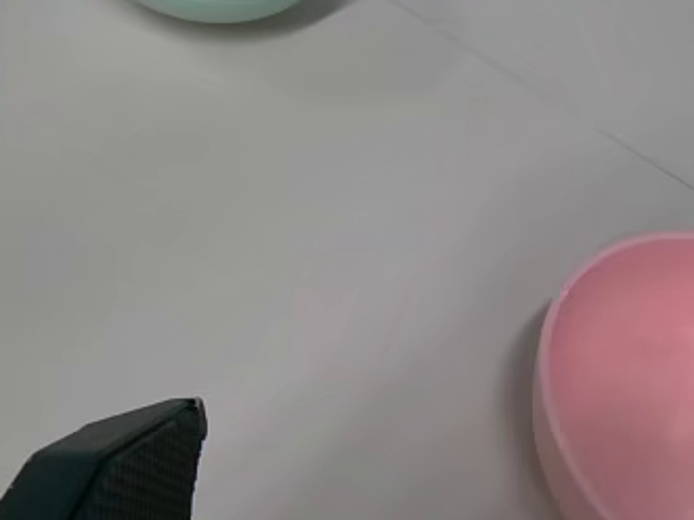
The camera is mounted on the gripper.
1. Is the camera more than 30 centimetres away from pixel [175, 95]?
yes
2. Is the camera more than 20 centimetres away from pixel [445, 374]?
yes
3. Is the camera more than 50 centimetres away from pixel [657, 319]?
no
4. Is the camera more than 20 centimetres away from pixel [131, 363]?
yes
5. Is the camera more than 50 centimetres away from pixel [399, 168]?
no
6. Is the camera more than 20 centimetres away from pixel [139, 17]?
yes
